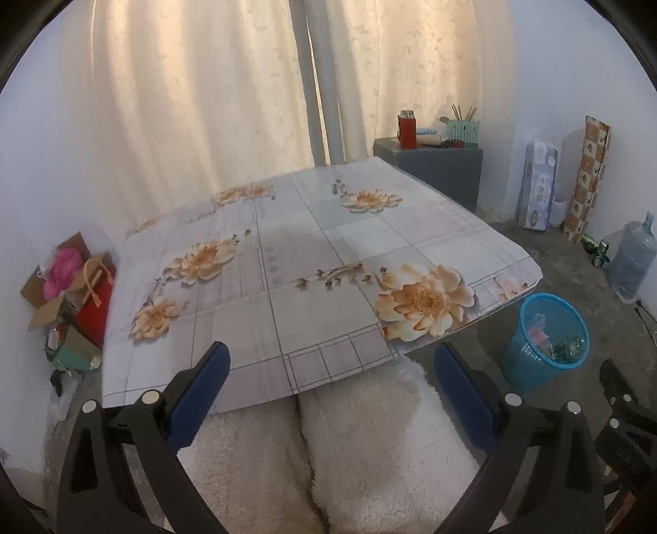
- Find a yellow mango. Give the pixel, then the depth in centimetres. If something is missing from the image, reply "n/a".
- n/a
